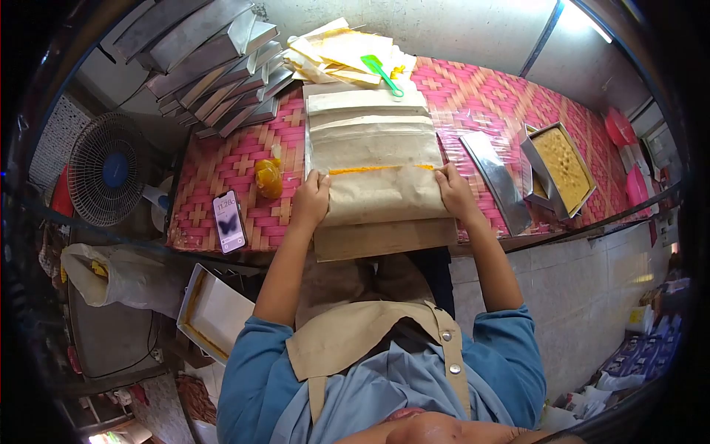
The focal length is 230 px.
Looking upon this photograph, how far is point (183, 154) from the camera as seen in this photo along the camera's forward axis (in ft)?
1.805

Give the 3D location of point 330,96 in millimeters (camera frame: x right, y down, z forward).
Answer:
(-50, -308, 507)

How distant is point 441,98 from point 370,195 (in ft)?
1.297

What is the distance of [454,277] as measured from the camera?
3.565ft

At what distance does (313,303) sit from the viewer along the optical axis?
1.635 feet

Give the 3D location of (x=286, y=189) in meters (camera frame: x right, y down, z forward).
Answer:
(-0.144, -0.068, 0.496)

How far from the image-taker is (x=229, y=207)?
483 mm

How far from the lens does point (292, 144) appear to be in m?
0.523

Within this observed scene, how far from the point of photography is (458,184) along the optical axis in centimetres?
38.7

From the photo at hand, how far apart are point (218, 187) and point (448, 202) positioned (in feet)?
1.770

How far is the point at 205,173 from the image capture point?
52.4 centimetres

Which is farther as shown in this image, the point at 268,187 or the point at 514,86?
the point at 514,86

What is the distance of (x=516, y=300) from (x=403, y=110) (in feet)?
1.612

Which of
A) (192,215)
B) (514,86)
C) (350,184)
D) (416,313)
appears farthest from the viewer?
(514,86)

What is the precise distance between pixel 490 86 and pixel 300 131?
63.8cm

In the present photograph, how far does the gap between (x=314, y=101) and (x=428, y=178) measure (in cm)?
33.1

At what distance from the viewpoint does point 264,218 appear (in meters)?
0.485

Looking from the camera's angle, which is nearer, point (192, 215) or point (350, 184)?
point (350, 184)

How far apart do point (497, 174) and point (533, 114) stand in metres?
0.364

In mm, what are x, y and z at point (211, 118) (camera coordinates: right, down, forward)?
(-340, -250, 438)

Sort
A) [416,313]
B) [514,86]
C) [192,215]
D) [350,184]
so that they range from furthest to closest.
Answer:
[514,86]
[192,215]
[350,184]
[416,313]

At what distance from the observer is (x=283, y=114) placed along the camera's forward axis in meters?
0.552
